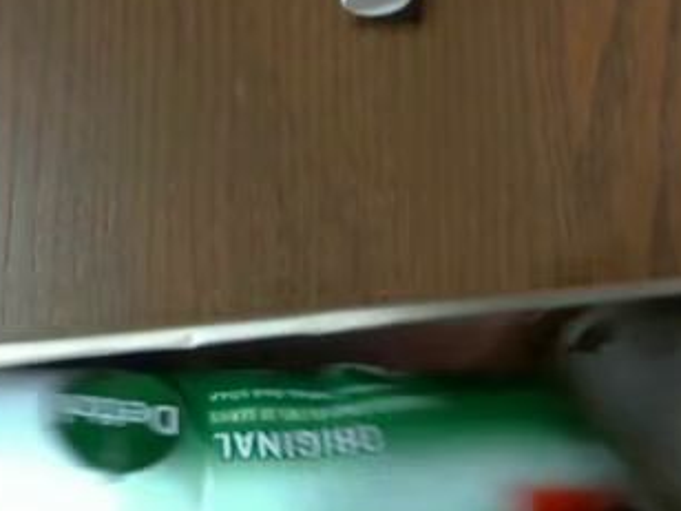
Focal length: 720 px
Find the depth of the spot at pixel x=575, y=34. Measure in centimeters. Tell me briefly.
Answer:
Roughly 19.2 cm from the viewpoint.
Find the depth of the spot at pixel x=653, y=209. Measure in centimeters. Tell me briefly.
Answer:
Roughly 19.3 cm from the viewpoint.
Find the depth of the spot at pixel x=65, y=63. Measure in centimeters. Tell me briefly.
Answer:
Roughly 15.8 cm from the viewpoint.
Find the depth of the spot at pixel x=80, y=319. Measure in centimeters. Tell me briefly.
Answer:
Roughly 15.4 cm from the viewpoint.
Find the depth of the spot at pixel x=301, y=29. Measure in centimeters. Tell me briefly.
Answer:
Roughly 17.3 cm from the viewpoint.
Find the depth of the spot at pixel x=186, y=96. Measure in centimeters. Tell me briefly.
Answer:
Roughly 16.5 cm from the viewpoint.
